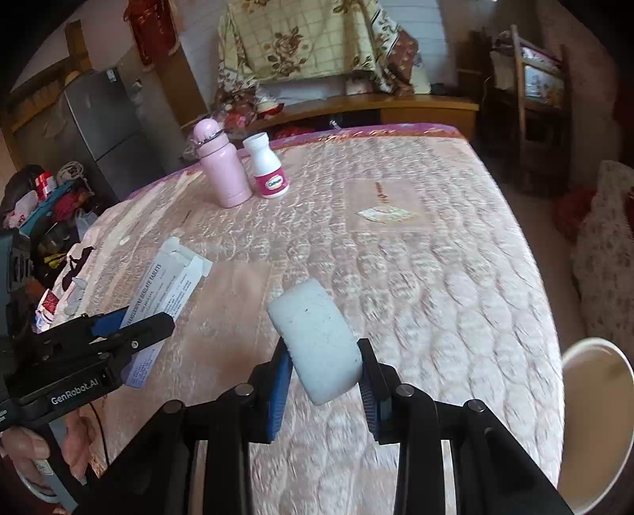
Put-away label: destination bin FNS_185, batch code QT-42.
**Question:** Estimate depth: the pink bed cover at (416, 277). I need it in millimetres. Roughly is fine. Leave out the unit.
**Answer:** 221

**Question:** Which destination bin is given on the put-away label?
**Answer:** Bin FNS_185

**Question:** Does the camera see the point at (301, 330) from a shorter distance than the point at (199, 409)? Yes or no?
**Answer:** No

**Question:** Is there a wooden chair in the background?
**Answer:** Yes, a wooden chair stands in the background on the right.

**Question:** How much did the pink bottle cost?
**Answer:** The photo doesn't show what the pink bottle cost, so I can't tell.

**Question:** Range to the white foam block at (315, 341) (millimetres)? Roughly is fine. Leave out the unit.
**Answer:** 102

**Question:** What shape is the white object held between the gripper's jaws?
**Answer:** It is a rectangular block with rounded corners.

